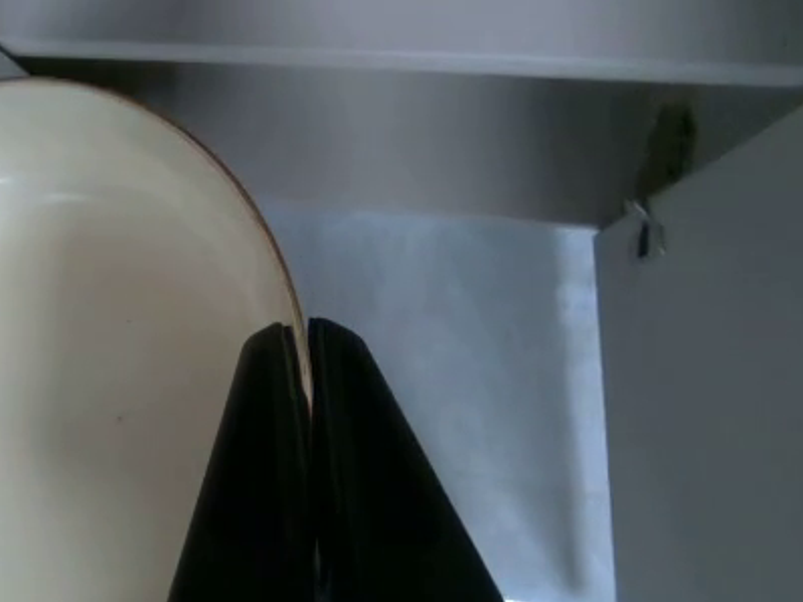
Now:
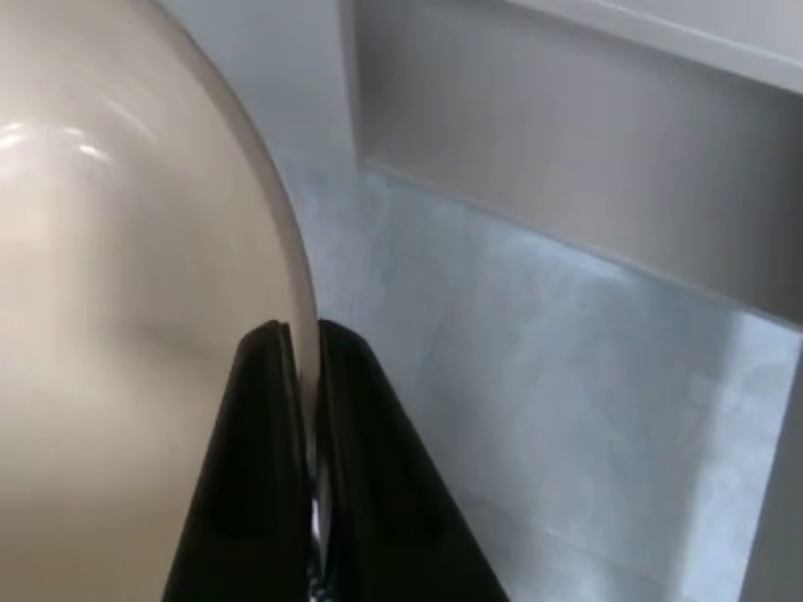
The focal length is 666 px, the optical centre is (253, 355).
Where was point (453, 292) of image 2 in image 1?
[310, 278]
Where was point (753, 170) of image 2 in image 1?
[502, 102]
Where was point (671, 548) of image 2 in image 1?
[565, 451]
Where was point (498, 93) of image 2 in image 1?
[269, 99]
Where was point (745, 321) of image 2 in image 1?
[568, 228]
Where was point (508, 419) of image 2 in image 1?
[390, 378]
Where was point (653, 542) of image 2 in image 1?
[547, 450]
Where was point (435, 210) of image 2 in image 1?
[273, 210]
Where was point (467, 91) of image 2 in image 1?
[244, 105]
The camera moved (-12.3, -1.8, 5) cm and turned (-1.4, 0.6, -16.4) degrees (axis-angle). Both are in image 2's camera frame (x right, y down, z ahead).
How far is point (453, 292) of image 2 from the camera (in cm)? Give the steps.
Match in image 1: (310, 278)
Lens distortion: small
Corrected for the turn = (310, 278) rotated by (1.4, -0.6, 16.4) degrees = (325, 280)
Parallax in x = 325 - 453 = -128 px
Pixels from centre = 325 - 253 = 72 px
Depth = (focal length * move right - pixels from centre * move ahead) / parallax = (666 * (-12.3) - 72 * 5) / (-128) = (-8191.8 - 360) / (-128) = -8551.8 / (-128) = 66.8 cm
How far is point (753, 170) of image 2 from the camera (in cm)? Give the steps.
Match in image 1: (502, 102)
Lens distortion: small
Corrected for the turn = (502, 102) rotated by (1.4, -0.6, 16.4) degrees = (560, 165)
Parallax in x = 560 - 753 = -193 px
Pixels from centre = 560 - 253 = 307 px
Depth = (focal length * move right - pixels from centre * move ahead) / parallax = (666 * (-12.3) - 307 * 5) / (-193) = (-8191.8 - 1535) / (-193) = -9726.8 / (-193) = 50.4 cm
